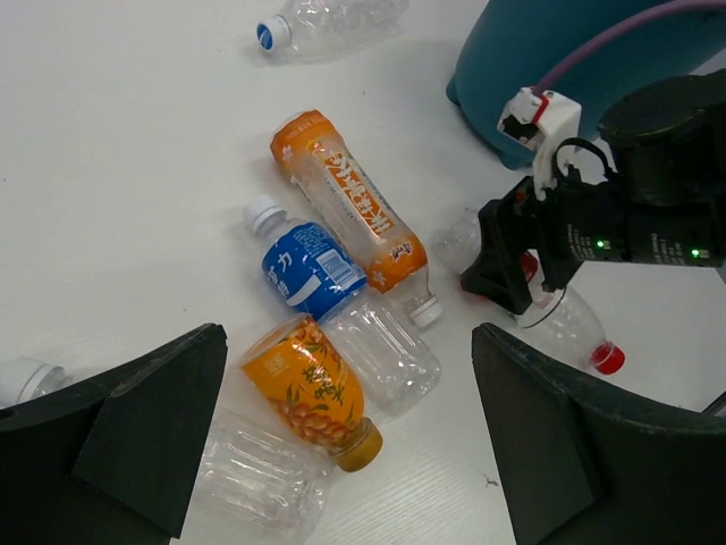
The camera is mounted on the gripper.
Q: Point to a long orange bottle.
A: [346, 207]
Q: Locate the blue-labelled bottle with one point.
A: [304, 267]
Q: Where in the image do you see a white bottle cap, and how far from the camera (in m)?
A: [25, 379], 0.260 meters
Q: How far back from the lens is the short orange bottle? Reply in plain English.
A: Maybe 0.301 meters.
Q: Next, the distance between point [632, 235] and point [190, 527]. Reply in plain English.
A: Roughly 0.357 meters in a straight line.
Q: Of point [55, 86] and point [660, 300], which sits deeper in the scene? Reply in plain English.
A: Point [660, 300] is deeper.
